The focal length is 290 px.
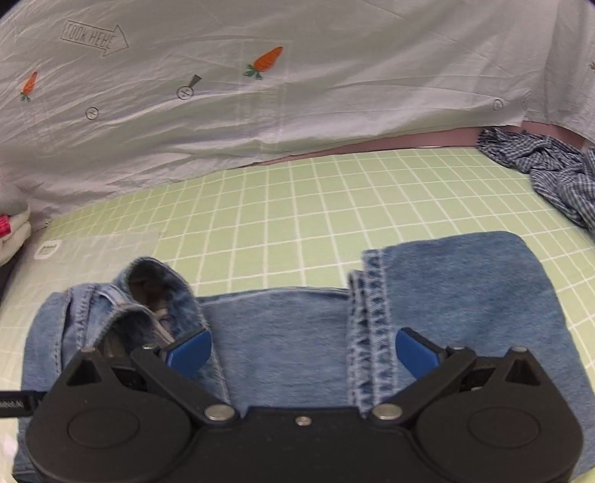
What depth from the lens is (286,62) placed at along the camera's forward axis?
40.0cm

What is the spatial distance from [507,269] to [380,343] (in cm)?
12.7

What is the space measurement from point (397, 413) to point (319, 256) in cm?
25.4

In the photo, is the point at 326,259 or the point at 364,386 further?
the point at 326,259

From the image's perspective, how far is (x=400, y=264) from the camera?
21.4 cm

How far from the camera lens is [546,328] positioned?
0.160 meters

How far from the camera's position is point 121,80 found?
0.367 metres

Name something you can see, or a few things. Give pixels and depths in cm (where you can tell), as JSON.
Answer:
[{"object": "hem", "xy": [371, 323], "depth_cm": 20.1}, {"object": "jeans", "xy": [292, 331], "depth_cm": 22.3}, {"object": "crumpled blue checked shirt", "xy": [561, 177]}, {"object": "white carrot-print quilt", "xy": [261, 89], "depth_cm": 42.4}]

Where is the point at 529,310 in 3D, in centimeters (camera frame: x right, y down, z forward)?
(19.3, 5.4, 17.8)

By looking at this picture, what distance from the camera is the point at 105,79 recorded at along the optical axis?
357 mm

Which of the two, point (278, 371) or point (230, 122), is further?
point (230, 122)

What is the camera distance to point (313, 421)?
5.1cm

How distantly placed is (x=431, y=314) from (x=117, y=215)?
1.681 ft

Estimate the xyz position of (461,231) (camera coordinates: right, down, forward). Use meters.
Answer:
(0.196, -0.015, 0.308)

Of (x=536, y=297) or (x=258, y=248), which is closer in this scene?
(x=536, y=297)

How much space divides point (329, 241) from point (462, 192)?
22.3 cm

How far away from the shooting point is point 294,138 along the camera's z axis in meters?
0.468

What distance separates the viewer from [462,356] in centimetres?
7.4
